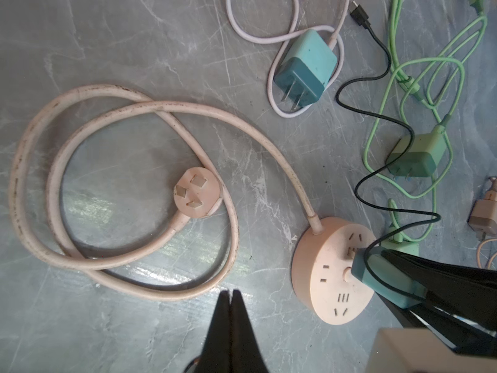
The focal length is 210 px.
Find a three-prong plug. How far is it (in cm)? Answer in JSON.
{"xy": [196, 193], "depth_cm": 15.5}
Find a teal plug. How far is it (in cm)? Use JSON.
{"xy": [394, 271], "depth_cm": 16.5}
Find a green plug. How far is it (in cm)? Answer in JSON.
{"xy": [417, 158], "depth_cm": 23.3}
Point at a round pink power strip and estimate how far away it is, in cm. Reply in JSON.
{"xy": [326, 283], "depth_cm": 20.5}
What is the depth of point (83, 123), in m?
0.146
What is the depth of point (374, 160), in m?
0.258
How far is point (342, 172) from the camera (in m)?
0.239
